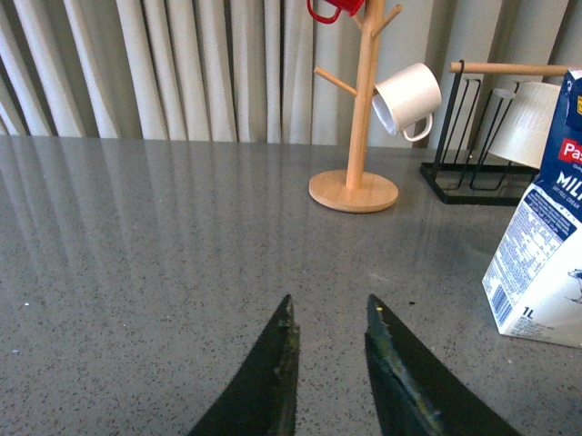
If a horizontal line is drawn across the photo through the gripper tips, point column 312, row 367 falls below it.
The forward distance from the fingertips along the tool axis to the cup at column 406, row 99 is 0.377 m.
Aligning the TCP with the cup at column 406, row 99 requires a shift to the right.
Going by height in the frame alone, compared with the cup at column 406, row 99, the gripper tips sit lower.
